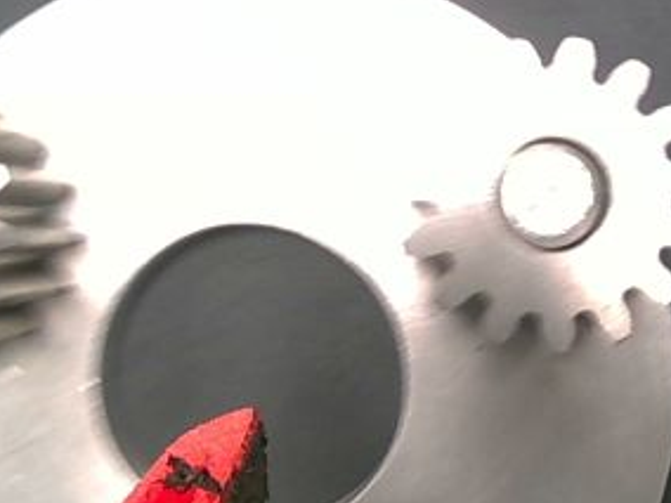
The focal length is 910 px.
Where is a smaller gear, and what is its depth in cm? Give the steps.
Location: (563, 220)
Edge pixels: (498, 340), (649, 73)
Apparent size = sqrt((649 - 498)^2 + (340 - 73)^2) = 307 px
Physical size ≈ 4.7 cm
Depth = focal length * physical size / apparent size = 910 * 4.7 / 307 = 13.9 cm
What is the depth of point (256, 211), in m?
0.15
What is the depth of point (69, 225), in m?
0.15
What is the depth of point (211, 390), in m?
0.15
